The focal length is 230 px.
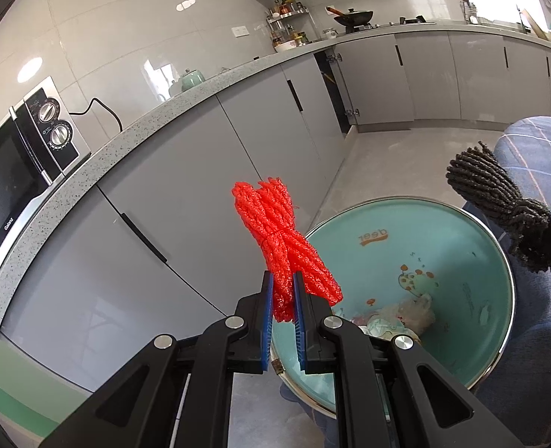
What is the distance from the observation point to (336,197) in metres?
1.21

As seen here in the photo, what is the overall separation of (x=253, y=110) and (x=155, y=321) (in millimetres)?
664

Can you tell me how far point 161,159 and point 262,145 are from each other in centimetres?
36.6

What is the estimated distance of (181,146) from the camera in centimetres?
49.1

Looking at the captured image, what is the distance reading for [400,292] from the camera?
31.1cm

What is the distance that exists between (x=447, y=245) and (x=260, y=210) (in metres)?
0.21

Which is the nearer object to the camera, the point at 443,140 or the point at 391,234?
the point at 391,234

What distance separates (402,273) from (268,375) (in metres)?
0.62

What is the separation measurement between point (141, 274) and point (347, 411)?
501 mm

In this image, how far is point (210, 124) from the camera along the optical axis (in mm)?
550

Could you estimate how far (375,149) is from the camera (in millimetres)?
1408

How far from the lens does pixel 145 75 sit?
0.84 m

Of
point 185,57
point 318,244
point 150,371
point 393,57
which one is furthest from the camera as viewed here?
point 393,57

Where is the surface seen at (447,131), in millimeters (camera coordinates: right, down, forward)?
(1230, -661, 1222)

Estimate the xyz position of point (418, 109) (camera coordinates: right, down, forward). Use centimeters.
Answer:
(101.1, -81.3, 126.9)

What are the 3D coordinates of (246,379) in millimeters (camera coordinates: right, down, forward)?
(-107, 552, 684)

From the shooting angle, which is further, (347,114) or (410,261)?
(347,114)

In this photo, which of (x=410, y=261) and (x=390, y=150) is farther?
(x=390, y=150)

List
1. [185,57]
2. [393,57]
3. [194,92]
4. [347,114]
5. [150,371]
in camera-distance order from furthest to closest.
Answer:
[347,114] > [393,57] > [185,57] > [194,92] > [150,371]

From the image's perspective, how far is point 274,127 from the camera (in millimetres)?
769

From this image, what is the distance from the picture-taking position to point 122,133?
352 mm

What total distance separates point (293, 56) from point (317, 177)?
0.57 m

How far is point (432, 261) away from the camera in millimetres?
242
